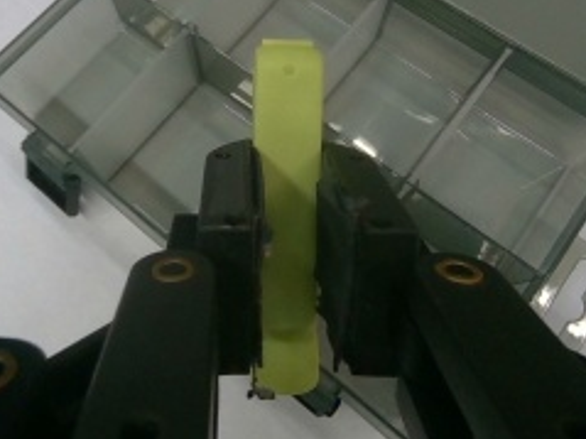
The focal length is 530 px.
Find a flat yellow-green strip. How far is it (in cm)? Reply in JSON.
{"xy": [290, 185], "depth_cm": 9.1}
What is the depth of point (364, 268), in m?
0.073
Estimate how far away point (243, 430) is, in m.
0.187
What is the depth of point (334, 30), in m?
0.236
